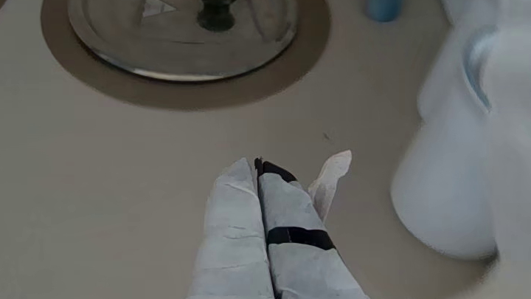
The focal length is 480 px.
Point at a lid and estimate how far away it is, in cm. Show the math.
Pixel: (168, 19)
Endpoints: (68, 9), (296, 9)
Apparent size = 296 − 68 = 228 px
True size ≈ 24.3 cm
Depth = focal length × true size / apparent size = 480 × 24.3 / 228 = 51.2 cm
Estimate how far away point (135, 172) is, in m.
0.390
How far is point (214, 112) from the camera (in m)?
0.428
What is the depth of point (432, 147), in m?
0.319
